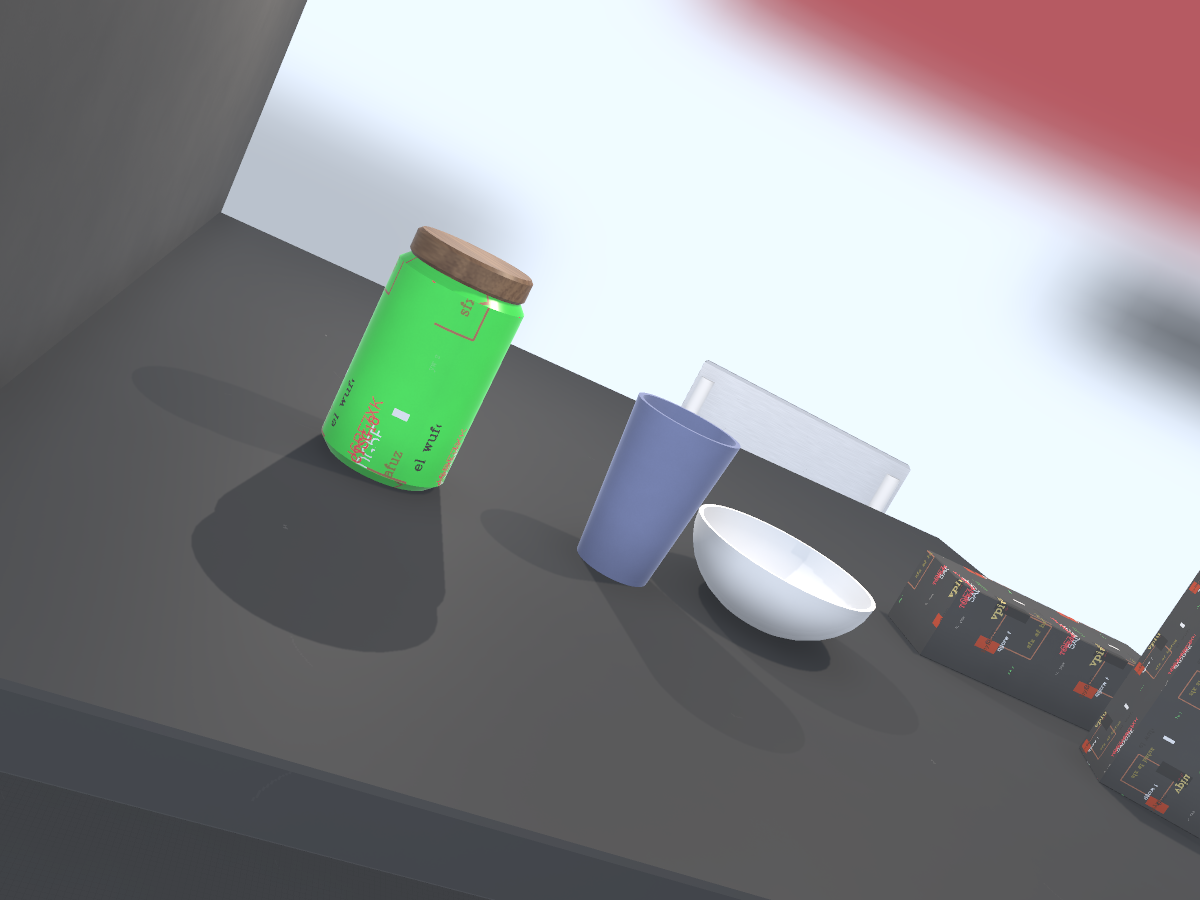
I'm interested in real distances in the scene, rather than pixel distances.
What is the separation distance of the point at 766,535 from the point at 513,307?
27.5 centimetres

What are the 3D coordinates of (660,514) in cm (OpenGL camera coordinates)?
(3.5, -3.8, -59.9)

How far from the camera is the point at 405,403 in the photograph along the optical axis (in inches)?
22.01

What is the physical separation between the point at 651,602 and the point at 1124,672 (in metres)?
0.44

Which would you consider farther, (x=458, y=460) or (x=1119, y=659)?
(x=1119, y=659)

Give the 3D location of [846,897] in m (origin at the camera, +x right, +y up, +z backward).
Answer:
(0.096, -0.175, -0.403)

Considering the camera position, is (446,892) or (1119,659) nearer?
(1119,659)

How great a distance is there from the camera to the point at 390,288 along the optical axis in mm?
563

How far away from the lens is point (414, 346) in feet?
1.81

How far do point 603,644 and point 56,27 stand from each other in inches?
13.66

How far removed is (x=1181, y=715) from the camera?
0.69m

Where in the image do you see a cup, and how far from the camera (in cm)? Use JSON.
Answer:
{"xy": [653, 488], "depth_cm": 59.4}

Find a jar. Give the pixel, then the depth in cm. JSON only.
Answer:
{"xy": [426, 361], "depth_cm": 55.3}

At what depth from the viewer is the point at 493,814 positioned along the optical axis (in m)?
0.34

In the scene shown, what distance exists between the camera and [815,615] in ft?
2.04

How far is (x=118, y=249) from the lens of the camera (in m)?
0.60

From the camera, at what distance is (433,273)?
0.55 meters

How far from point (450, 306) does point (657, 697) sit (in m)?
0.23

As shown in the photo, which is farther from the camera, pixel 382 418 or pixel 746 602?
pixel 746 602
